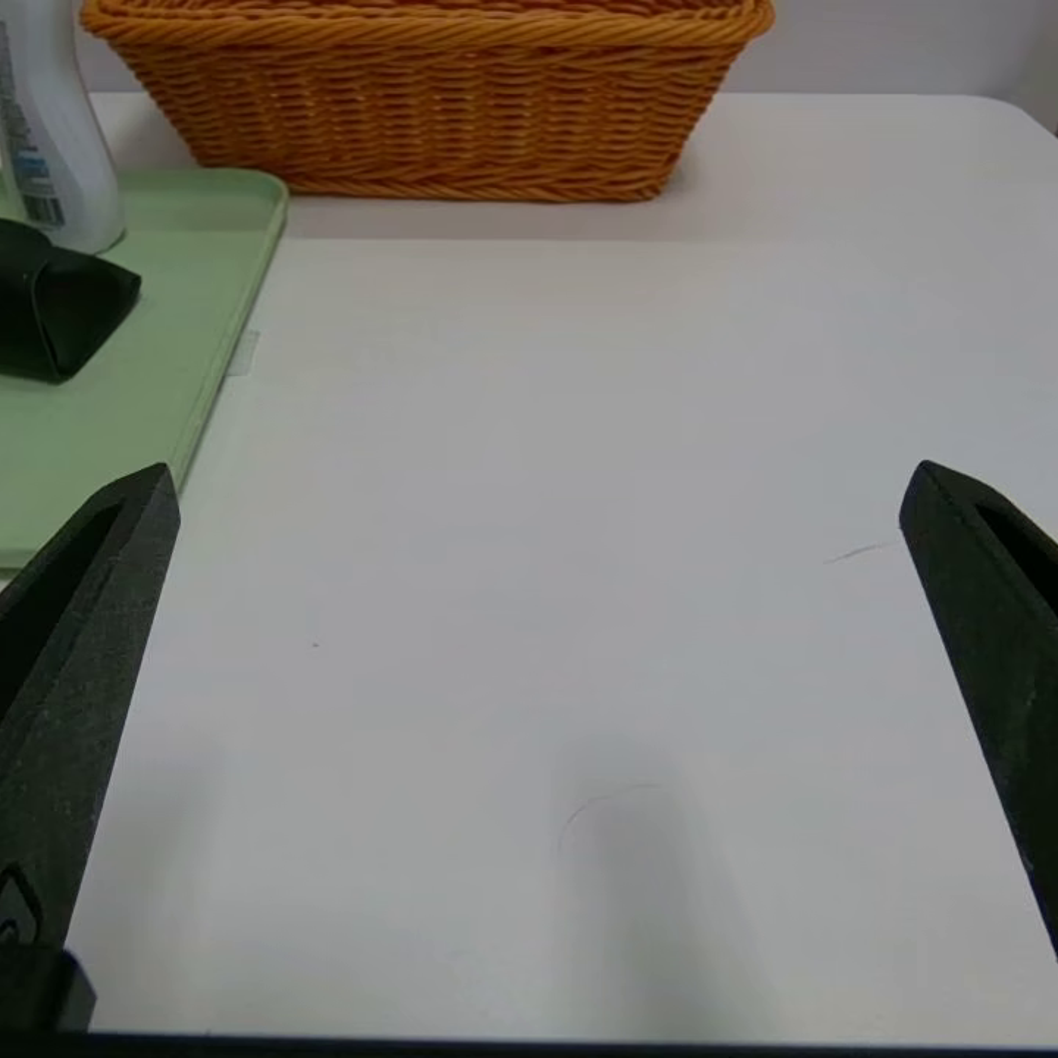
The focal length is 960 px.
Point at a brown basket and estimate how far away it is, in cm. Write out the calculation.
Pixel: (371, 97)
Edges: (155, 100), (709, 100)
Size in the image = 709 - 155 = 554 px
Real size ≈ 24.1 cm
Depth = focal length × real size / size in the image = 960 × 24.1 / 554 = 41.8 cm
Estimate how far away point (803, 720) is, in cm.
22.4
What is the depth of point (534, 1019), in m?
0.17
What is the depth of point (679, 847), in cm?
20.1
